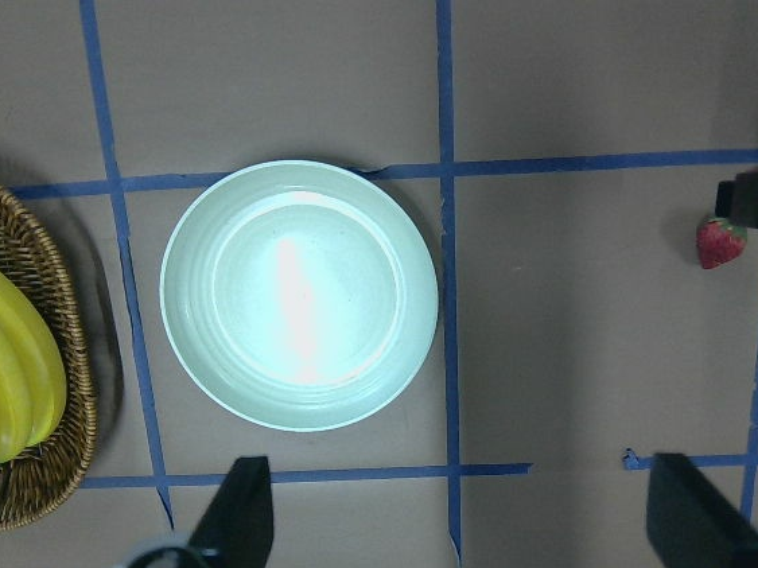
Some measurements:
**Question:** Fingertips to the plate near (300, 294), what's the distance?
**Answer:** Roughly 12.8 inches.

